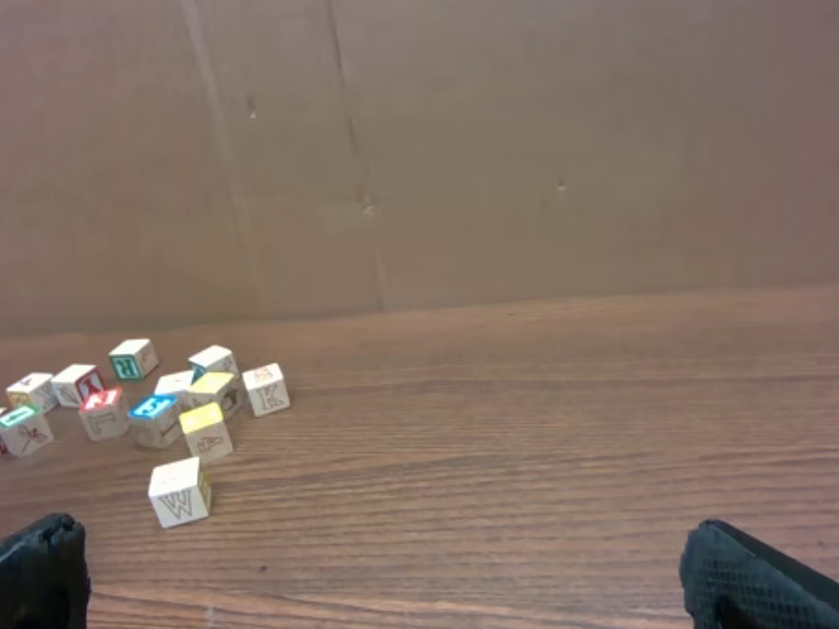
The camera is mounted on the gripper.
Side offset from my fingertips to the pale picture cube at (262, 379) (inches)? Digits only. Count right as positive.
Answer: -4.5
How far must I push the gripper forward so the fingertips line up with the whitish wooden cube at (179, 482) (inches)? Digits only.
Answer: 9.3
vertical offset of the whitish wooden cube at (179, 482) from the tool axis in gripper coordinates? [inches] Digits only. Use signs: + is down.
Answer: 7.0
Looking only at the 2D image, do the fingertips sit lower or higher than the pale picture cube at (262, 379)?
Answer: lower
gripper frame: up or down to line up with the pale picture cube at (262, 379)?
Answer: down
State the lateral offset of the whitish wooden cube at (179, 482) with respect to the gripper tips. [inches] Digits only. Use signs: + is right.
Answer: -5.6
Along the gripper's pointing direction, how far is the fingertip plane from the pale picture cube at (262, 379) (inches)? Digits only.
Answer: 14.2
